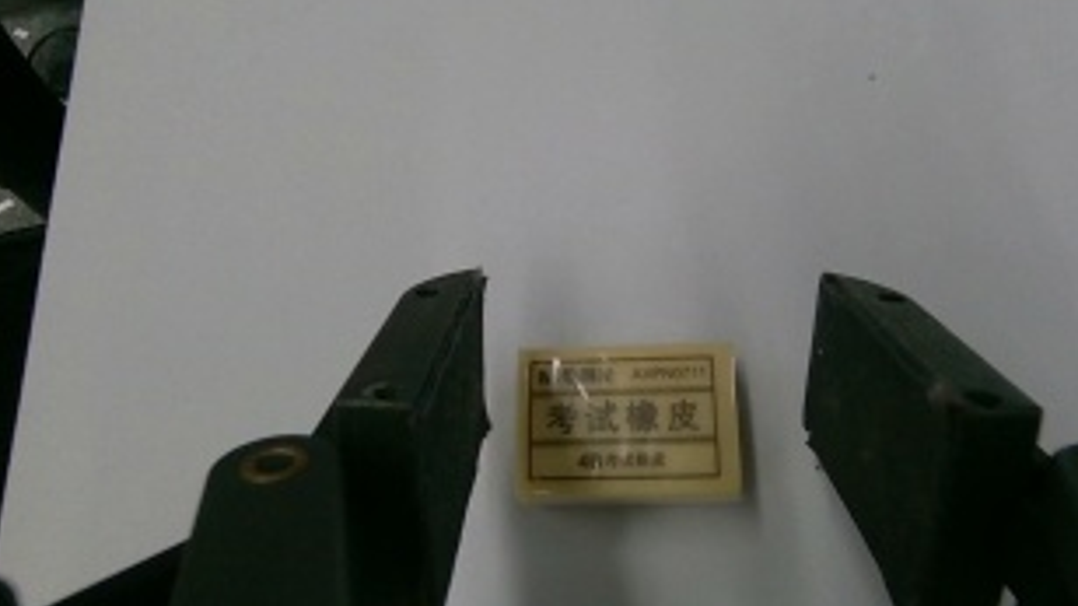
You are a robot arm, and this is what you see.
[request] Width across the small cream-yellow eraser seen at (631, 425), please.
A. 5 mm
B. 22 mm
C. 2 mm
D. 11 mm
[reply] B
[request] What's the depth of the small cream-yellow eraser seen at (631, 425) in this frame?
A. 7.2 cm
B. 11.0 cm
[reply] B
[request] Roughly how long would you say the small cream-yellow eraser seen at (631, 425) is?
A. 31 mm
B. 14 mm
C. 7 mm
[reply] A
